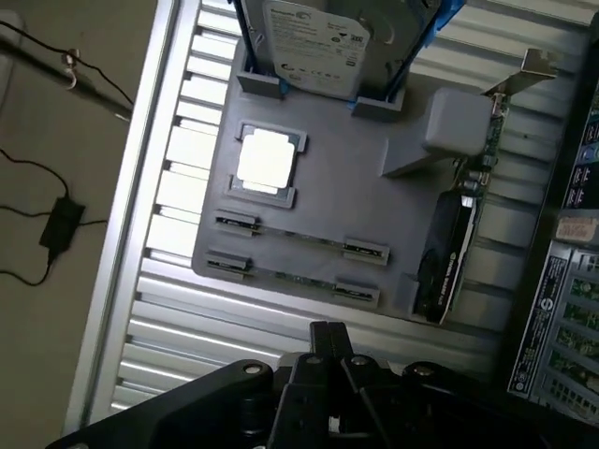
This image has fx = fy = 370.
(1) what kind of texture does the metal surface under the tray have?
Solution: parallel ridges and grooves
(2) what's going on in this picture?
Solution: a black robot gripper is above a gray tray holding computer parts, including a hard drive, a processor and memory sticks, on a ridged metal surface.
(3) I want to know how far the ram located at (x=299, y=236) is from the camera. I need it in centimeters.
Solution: 31.2
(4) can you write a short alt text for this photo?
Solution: computer components arranged in a gray holder, seen from above by a robot's camera.
